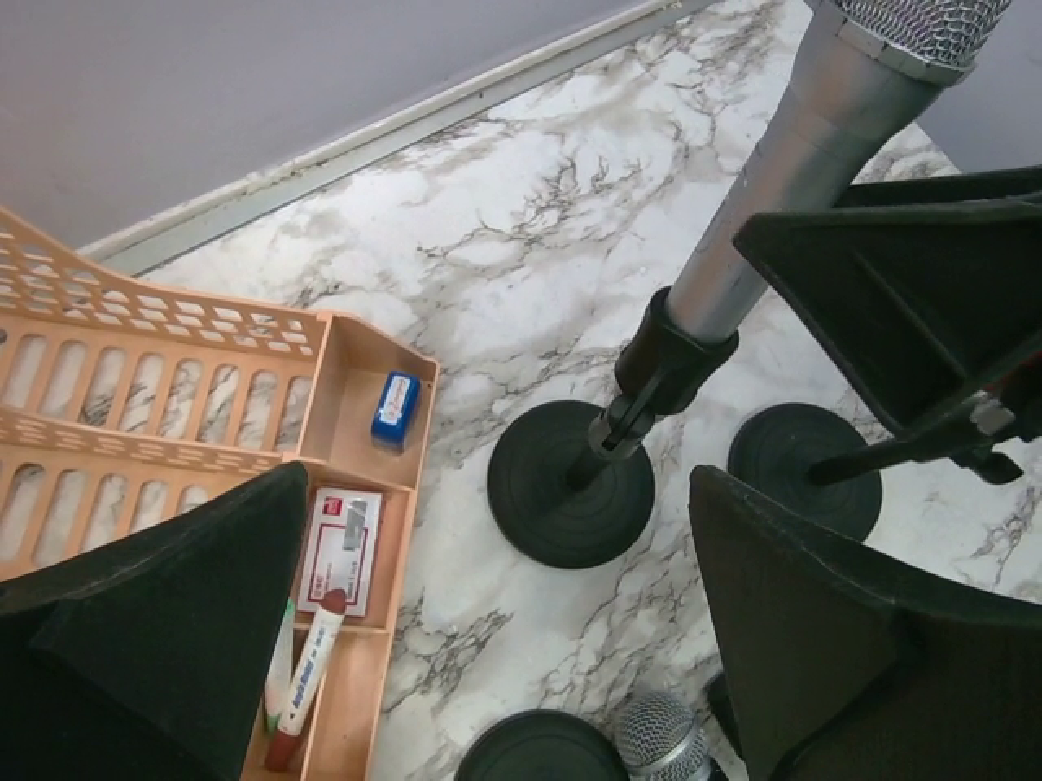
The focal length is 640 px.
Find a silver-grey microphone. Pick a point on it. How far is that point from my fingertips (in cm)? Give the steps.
Where the fingertips would meet: pixel (497, 479), depth ≈ 14.9 cm
Silver-grey microphone: pixel (660, 739), depth ≈ 35.1 cm
Ahead = object depth − fingertip depth = 35.1 − 14.9 = 20.2 cm
Right of the fingertips ≈ 8.1 cm
Down from the fingertips ≈ 17.0 cm
Distance = √(ahead² + right² + down²) = √(20.2² + 8.1² + 17.0²) = 27.6 cm
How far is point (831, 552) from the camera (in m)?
0.092
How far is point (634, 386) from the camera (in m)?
0.289
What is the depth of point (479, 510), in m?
0.421
